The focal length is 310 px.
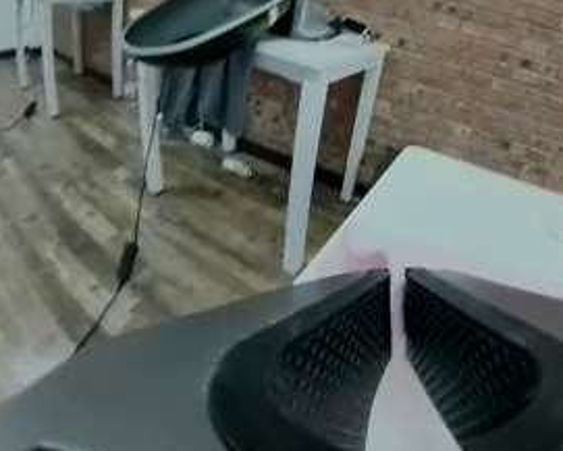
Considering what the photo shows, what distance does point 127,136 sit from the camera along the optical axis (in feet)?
5.899

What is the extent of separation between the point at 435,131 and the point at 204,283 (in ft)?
3.446

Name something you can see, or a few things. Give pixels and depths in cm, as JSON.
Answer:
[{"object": "small white side table", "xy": [323, 65], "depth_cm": 72.5}, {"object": "brick wall", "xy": [559, 34], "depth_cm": 66.6}]

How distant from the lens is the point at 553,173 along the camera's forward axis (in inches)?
37.89

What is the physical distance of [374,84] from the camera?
1138 mm

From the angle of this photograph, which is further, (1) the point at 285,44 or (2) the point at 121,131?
(2) the point at 121,131

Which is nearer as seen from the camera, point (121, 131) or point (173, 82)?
point (173, 82)

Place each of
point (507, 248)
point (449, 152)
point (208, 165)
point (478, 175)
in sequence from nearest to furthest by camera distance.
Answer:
point (507, 248) → point (478, 175) → point (449, 152) → point (208, 165)

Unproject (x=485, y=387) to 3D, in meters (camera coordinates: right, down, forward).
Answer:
(0.048, 0.047, 0.072)

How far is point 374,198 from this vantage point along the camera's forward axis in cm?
27.2

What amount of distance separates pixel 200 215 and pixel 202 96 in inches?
23.42

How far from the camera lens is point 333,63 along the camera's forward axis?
0.755 metres

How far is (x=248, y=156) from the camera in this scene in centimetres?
175.5

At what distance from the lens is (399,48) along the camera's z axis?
104.6 cm

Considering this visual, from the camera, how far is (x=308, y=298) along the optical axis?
94 mm

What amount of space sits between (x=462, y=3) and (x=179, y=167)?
1.500m

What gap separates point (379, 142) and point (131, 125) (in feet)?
4.863

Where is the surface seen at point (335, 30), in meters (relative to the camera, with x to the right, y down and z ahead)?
(0.149, -0.647, 0.914)
